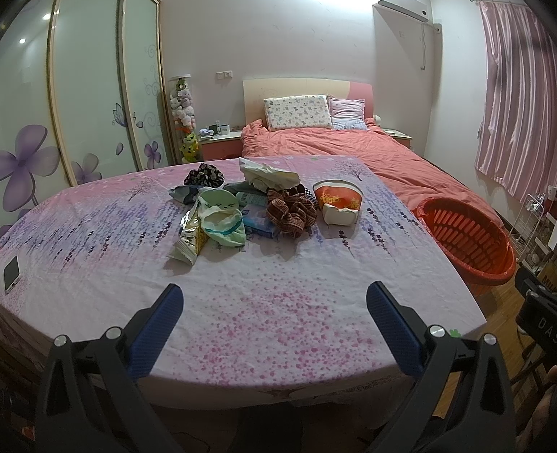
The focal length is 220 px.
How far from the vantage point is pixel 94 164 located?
3.071ft

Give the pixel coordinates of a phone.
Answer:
(12, 275)

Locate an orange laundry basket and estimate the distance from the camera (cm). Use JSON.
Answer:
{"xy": [465, 239], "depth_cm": 43.3}

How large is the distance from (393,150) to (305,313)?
1767mm

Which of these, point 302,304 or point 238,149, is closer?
point 302,304

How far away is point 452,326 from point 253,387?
0.23m

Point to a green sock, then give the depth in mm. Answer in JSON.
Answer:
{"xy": [221, 219], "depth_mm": 337}

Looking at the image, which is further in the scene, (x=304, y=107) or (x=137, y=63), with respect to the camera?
(x=304, y=107)

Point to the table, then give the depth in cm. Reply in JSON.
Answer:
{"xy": [277, 307], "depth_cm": 23.0}

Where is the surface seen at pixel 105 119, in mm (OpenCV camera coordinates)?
(-1134, -707, 998)

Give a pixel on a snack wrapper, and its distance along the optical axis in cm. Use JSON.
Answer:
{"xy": [189, 239], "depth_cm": 29.9}

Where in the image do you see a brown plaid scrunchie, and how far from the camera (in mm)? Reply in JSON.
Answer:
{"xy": [292, 212], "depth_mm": 326}

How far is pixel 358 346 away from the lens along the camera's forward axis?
0.612 ft

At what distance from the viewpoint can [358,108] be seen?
2.09 meters

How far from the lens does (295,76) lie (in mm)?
1977

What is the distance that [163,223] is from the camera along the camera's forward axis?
0.36m

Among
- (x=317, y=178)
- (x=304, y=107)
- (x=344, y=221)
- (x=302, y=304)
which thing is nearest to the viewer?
(x=302, y=304)

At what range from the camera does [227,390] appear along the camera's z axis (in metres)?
0.16

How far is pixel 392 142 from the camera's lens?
1.75 m

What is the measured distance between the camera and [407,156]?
146.4 cm

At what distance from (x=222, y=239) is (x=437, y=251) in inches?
13.04

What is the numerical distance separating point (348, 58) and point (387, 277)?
2.62 meters

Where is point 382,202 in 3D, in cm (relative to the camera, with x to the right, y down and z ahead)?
(20.7, -4.7, 40.4)
